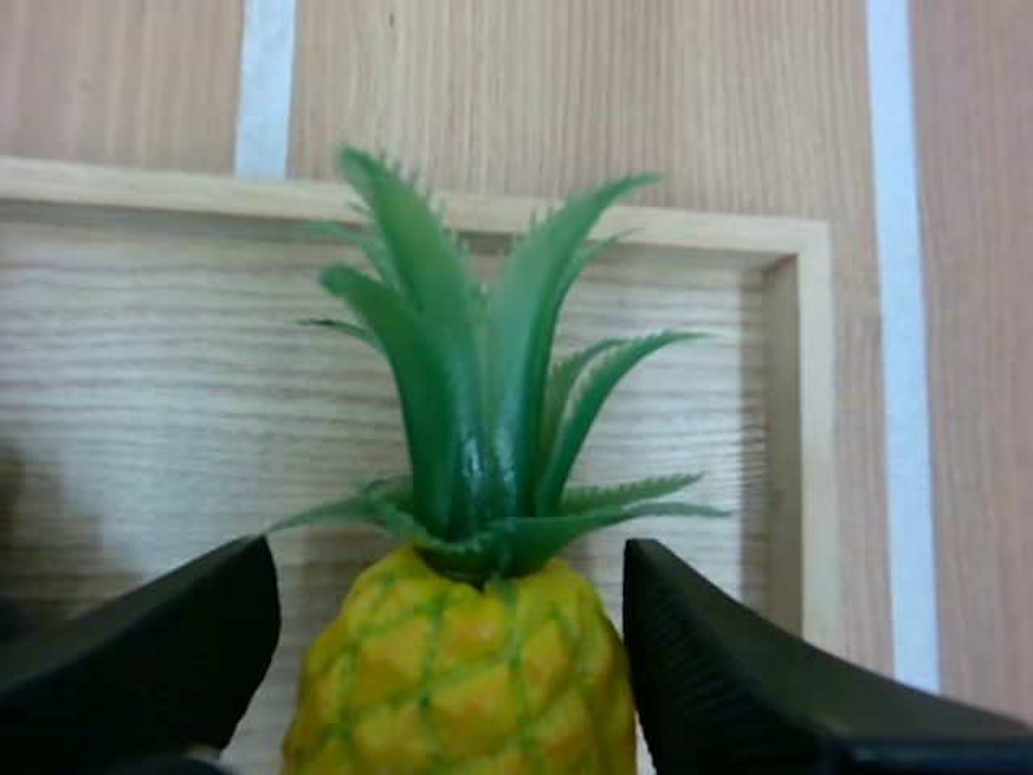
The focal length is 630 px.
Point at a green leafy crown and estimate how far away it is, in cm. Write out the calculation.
Position in the image: (496, 418)
Edge pixels: (492, 575), (523, 239)
Apparent size = sqrt((523 - 492)^2 + (575 - 239)^2) = 337 px
Actual size ≈ 5.0 cm
Depth = focal length * actual size / apparent size = 630 * 5.0 / 337 = 9.3 cm
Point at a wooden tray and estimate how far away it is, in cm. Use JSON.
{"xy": [173, 418], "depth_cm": 13.5}
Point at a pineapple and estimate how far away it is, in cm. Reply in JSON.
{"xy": [472, 654], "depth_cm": 8.6}
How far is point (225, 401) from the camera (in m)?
0.136
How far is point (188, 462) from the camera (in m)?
0.134
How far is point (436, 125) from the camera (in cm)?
15.6
